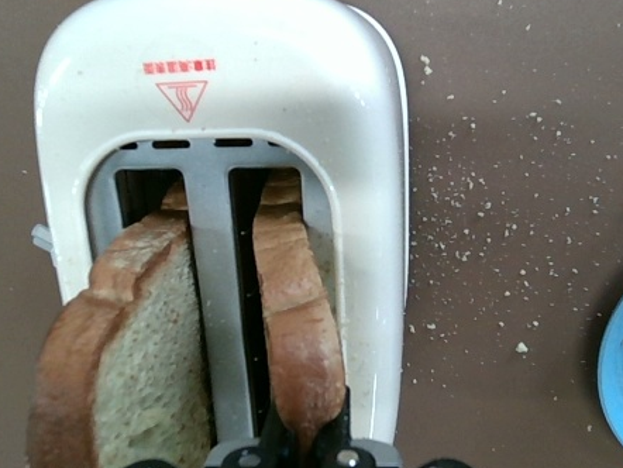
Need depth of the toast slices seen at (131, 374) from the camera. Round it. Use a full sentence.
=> The distance from the camera to the toast slices seen at (131, 374) is 16 centimeters.
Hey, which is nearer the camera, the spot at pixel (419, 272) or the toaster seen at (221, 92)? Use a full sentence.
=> From the camera's viewpoint, the closer of the spot at pixel (419, 272) and the toaster seen at (221, 92) is the toaster seen at (221, 92).
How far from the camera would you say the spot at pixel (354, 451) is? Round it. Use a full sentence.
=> The spot at pixel (354, 451) has a depth from the camera of 12 centimeters.
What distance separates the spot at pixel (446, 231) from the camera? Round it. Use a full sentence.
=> The camera's distance to the spot at pixel (446, 231) comes out to 35 centimeters.
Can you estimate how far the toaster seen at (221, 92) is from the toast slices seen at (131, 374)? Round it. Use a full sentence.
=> The Euclidean distance from the toast slices seen at (131, 374) to the toaster seen at (221, 92) measures 9 centimeters.
